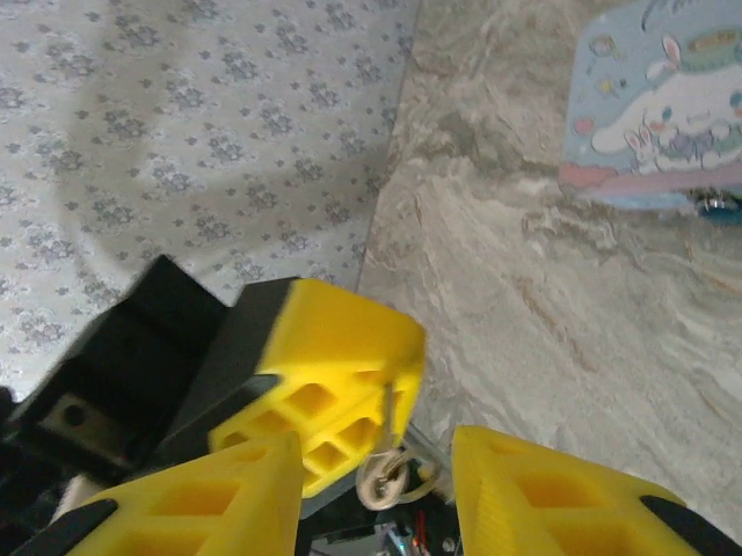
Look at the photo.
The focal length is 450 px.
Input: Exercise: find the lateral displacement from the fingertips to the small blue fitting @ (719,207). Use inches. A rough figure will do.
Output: 8 right
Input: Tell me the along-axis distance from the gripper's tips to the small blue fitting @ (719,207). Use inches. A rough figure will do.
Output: 8
